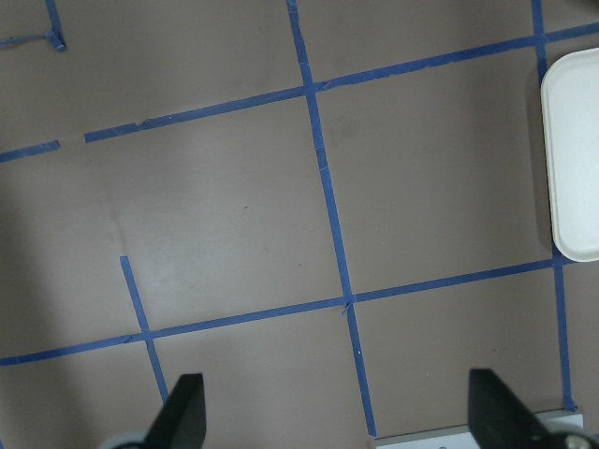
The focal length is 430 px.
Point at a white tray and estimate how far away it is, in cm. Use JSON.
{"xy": [571, 83], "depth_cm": 44.5}
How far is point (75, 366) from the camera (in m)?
0.535
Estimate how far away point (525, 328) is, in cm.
50.7
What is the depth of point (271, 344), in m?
0.521
